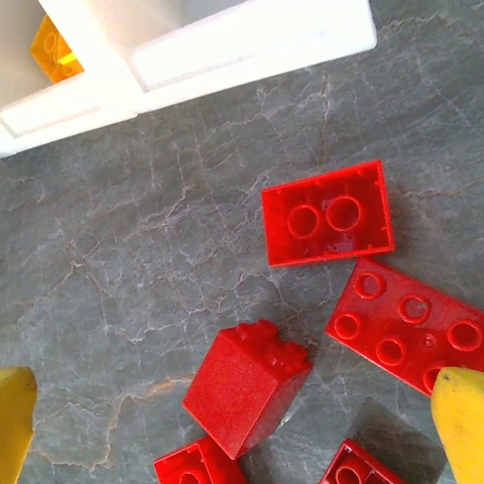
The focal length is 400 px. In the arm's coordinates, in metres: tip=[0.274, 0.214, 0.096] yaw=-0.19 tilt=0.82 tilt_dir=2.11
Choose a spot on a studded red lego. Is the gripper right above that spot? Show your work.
Studded red lego: at (354, 466)
Where the gripper would land: (352, 346)
Gap right in the image ≈ 0.006 m
Gap up in the image ≈ -0.038 m
Image right, in the arm's axes = (cos(yaw), sin(yaw)) = (cos(-0.19), sin(-0.19)) = (0.982, -0.189)
Image up, in the arm's axes = (-sin(yaw), cos(yaw)) = (0.189, 0.982)
Move = gap right · image right + gap up · image up = 0.006 · (0.982, -0.189) + (-0.038) · (0.189, 0.982) = (-0.001, -0.038) m
Goal = tip + move = (0.274, 0.214) + (-0.001, -0.038) = (0.273, 0.176) m
Length of the move = √((-0.001)² + (-0.038)²) = 0.038 m
Lined up (within 0.02 m)? 0.038 ≥ 0.02, so no
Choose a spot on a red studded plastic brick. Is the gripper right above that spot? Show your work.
Red studded plastic brick: at (403, 325)
Where the gripper would land: (352, 346)
Gap right in the image ≈ 0.024 m
Gap up in the image ≈ 0.011 m
Image right, in the arm's axes = (cos(yaw), sin(yaw)) = (cos(-0.19), sin(-0.19)) = (0.982, -0.189)
Image up, in the arm's axes = (-sin(yaw), cos(yaw)) = (0.189, 0.982)
Move = gap right · image right + gap up · image up = 0.024 · (0.982, -0.189) + 0.011 · (0.189, 0.982) = (0.026, 0.006) m
Goal = tip + move = (0.274, 0.214) + (0.026, 0.006) = (0.300, 0.220) m
Length of the move = √(0.026² + 0.006²) = 0.027 m
Lined up (within 0.02 m)? 0.027 ≥ 0.02, so no
